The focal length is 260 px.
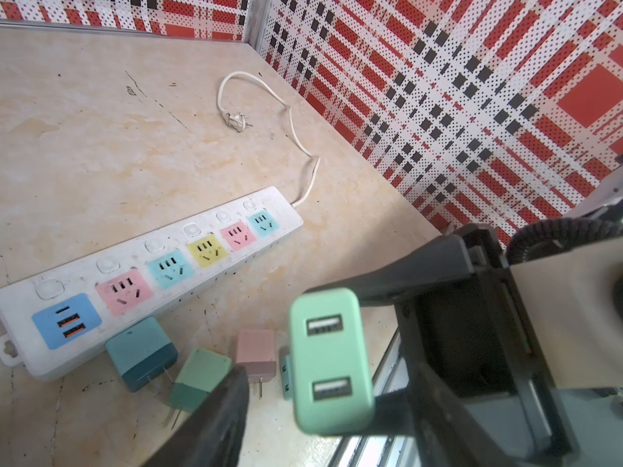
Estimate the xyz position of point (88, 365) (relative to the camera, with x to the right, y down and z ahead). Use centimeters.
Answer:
(-19.3, 10.8, 24.4)

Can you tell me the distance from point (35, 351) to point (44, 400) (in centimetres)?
4.1

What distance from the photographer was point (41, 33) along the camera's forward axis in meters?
0.436

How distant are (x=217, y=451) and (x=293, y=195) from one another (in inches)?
16.27

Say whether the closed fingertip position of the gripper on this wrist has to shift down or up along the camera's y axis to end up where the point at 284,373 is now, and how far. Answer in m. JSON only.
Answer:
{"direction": "down", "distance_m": 0.097}

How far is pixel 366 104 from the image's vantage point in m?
0.672

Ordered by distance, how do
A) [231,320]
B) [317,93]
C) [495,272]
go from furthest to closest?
1. [317,93]
2. [231,320]
3. [495,272]

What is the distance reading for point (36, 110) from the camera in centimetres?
35.9

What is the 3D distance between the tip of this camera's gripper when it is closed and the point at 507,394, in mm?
75

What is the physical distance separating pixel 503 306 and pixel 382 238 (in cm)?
39.8

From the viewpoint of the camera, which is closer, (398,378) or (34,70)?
(398,378)

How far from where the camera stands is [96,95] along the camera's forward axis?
1.354 ft

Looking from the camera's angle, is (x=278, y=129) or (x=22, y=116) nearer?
(x=22, y=116)

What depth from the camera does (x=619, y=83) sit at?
15.91 inches

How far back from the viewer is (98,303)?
0.805 ft

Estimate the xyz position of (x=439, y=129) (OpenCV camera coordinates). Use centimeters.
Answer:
(30.3, -23.1, 59.9)

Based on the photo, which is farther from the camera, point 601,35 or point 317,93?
point 317,93

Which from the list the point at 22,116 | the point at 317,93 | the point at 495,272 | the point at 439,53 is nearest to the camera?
the point at 495,272

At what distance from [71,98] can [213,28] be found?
0.440 m

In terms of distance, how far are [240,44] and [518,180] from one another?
0.754 m

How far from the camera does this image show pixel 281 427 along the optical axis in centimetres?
27.4

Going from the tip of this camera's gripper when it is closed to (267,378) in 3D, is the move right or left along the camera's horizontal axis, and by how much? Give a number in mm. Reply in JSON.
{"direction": "left", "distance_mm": 51}

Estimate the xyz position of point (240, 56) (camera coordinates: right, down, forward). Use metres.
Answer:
(-0.176, -0.417, 0.669)

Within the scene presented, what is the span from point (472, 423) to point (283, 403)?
265 mm

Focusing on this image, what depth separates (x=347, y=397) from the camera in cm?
8.8

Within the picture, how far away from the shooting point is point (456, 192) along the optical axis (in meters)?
0.635

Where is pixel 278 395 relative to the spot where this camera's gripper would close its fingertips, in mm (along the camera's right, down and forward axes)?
(-40, 115, 194)
